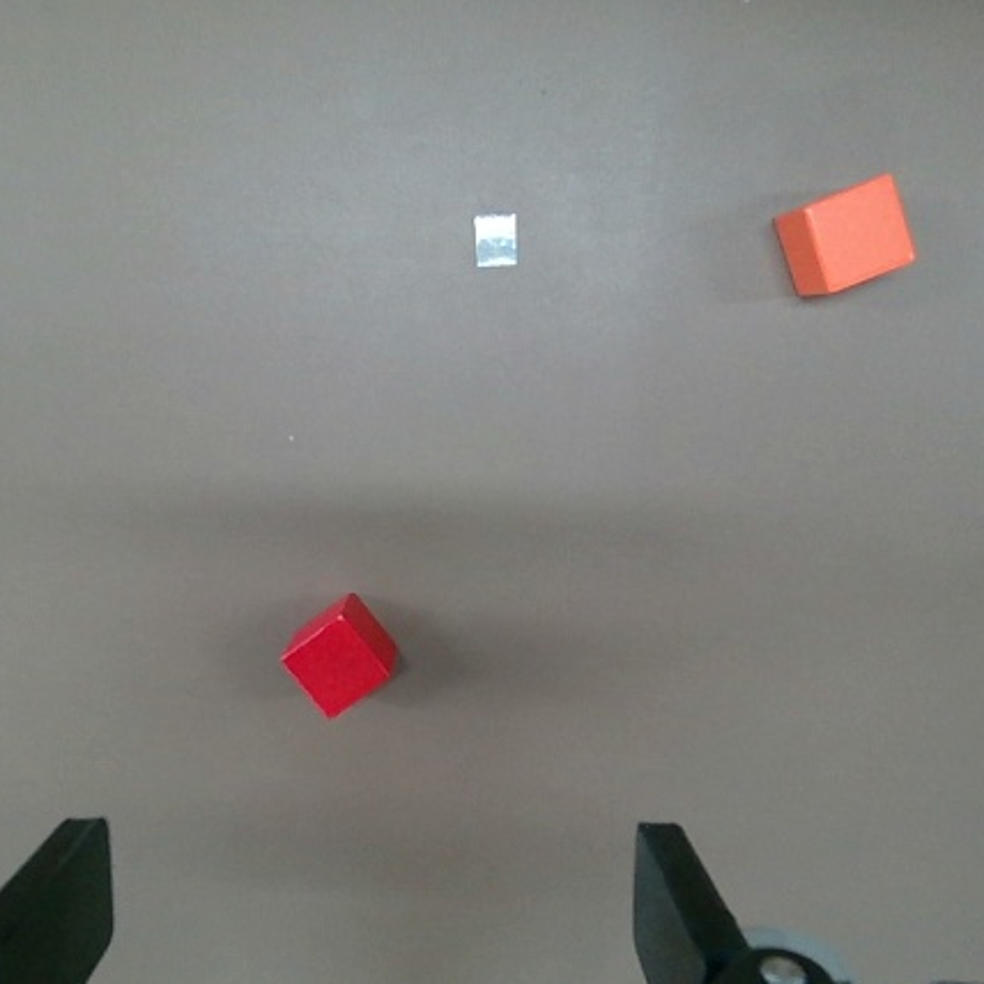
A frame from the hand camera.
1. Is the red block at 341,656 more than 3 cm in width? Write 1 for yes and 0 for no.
1
